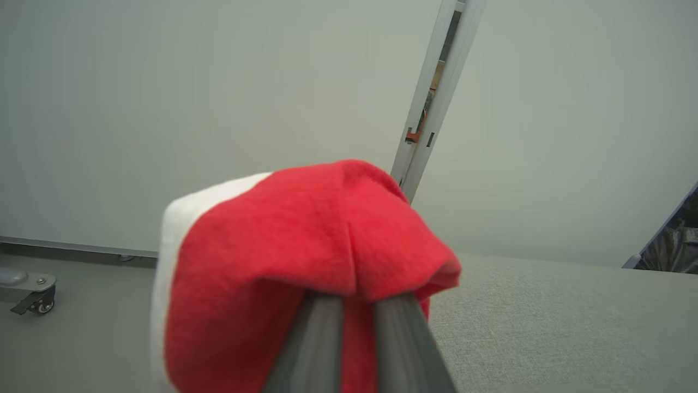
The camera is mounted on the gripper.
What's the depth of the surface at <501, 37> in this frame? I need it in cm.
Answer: 53.8 centimeters.
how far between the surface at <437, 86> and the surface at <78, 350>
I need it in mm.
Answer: 933 millimeters.
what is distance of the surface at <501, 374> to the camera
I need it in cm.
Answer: 26.4 centimeters.
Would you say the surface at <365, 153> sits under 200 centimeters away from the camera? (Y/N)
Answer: Y.
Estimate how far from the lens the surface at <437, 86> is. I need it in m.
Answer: 0.586 meters.
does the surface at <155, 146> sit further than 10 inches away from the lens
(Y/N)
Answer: Y.
